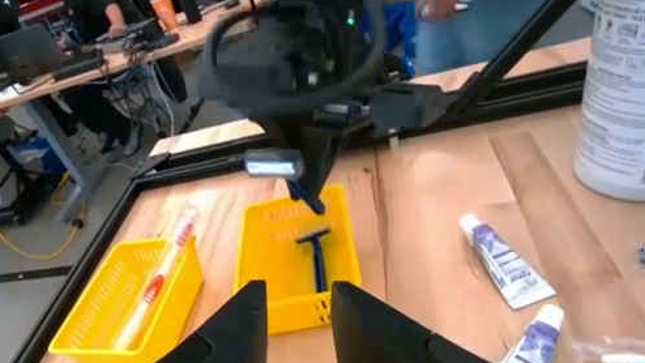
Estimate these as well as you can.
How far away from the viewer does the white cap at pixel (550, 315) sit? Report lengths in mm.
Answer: 310 mm or so.
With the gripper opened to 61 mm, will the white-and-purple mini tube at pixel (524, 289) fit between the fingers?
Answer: Yes.
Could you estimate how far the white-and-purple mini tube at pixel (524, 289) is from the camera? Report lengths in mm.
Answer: I'd say 347 mm.
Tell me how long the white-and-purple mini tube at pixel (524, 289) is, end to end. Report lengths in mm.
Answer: Looks like 95 mm.
